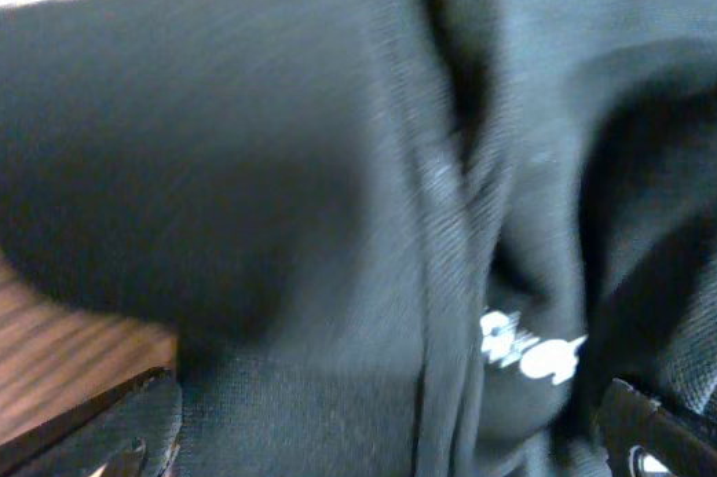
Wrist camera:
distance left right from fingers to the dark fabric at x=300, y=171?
About 17 millimetres to the left, I think.
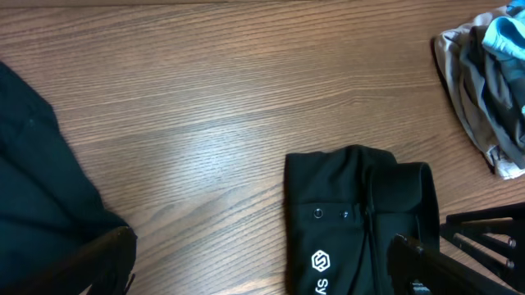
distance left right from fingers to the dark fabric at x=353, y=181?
About 122 millimetres to the right, I think.
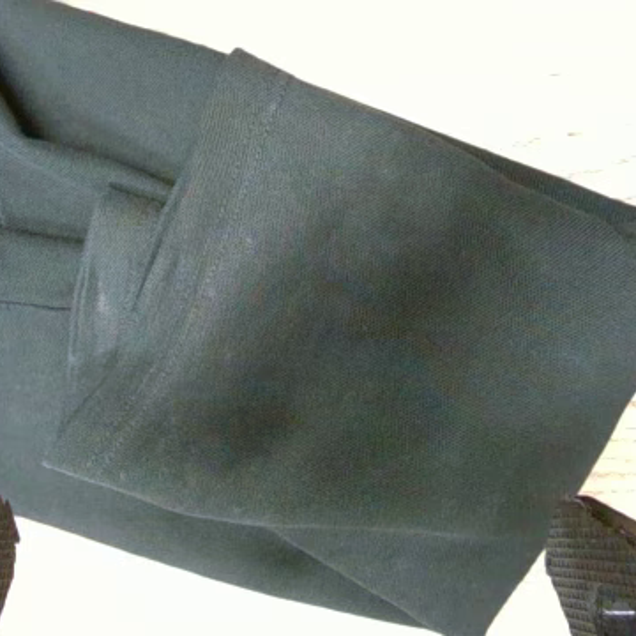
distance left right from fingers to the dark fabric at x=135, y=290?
About 49 millimetres to the left, I think.
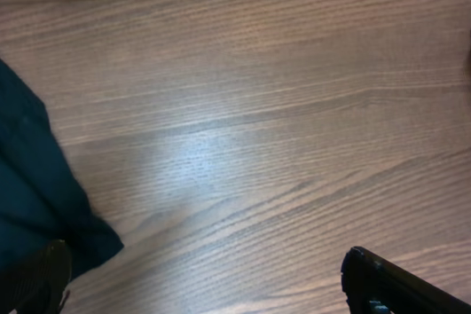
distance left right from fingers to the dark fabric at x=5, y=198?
About 198 millimetres to the left, I think.
